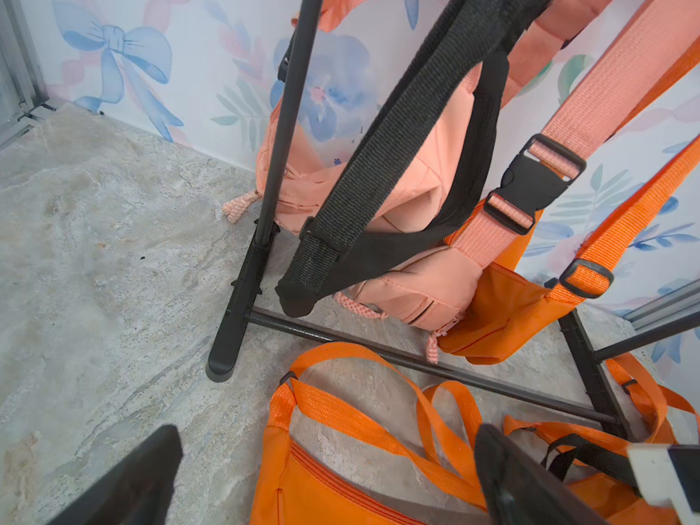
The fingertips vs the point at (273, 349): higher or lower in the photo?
Lower.

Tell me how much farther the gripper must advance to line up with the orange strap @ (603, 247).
124 millimetres.

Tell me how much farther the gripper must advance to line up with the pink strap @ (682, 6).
152 millimetres.

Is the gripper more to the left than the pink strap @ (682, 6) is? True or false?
True.

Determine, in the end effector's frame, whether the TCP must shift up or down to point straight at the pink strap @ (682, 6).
Up.

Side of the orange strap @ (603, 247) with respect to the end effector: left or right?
Right.

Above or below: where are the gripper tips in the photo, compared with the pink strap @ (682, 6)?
Below.

